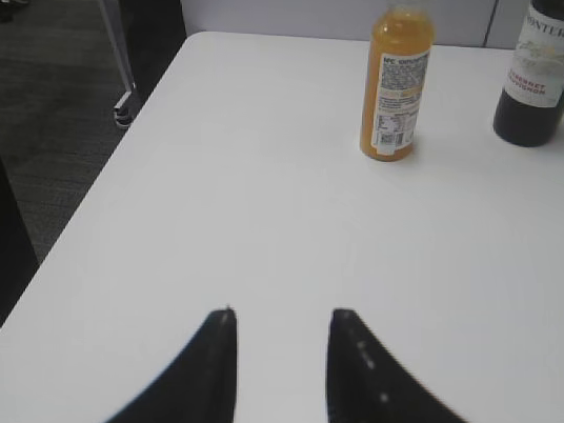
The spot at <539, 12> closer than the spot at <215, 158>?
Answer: yes
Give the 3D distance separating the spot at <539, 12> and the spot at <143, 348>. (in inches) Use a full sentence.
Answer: The spot at <143, 348> lies at a distance from the spot at <539, 12> of about 17 inches.
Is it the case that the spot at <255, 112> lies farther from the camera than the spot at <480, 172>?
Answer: yes
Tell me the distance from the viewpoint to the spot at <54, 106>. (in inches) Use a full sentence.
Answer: Relative to the camera, the spot at <54, 106> sits at a depth of 68 inches.
